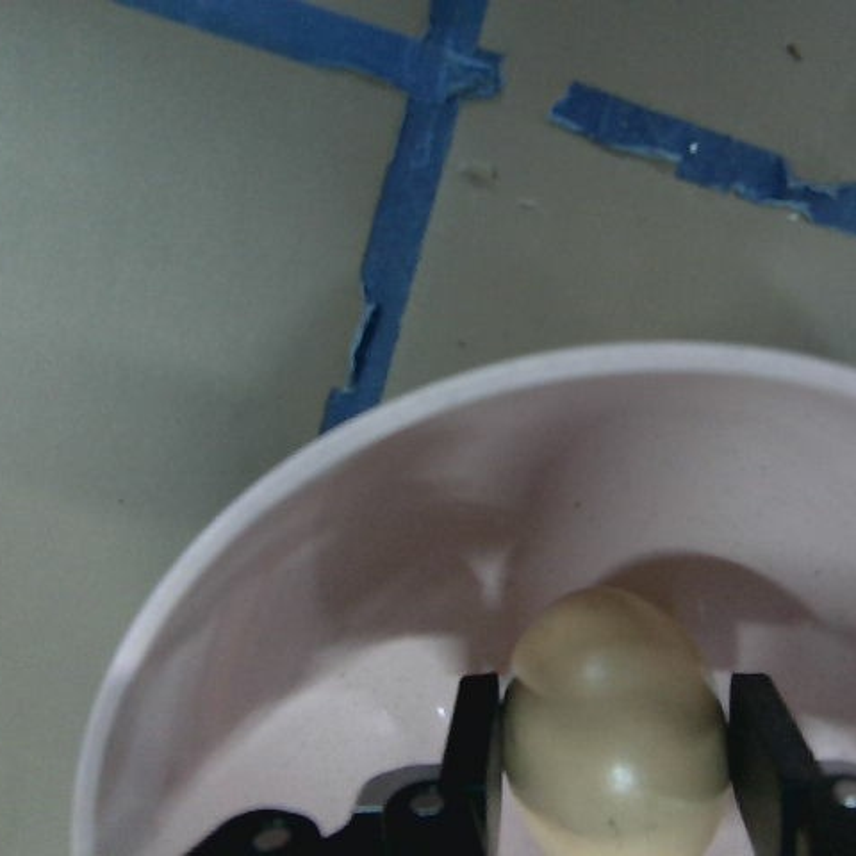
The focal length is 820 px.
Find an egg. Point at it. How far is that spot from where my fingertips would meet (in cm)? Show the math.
Where the fingertips would meet: at (612, 726), depth ≈ 16.0 cm
Egg: at (612, 712), depth ≈ 13.8 cm
Forward = object depth - fingertip depth = 13.8 - 16.0 = -2.2 cm
Right of the fingertips ≈ -0.2 cm
Down from the fingertips ≈ -1.0 cm
Distance = sqrt(forward^2 + right^2 + down^2) = sqrt((-2.2)^2 + (-0.2)^2 + (-1.0)^2) = 2.4 cm
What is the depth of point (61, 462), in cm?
16.2
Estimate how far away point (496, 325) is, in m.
0.158
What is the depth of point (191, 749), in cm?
17.2
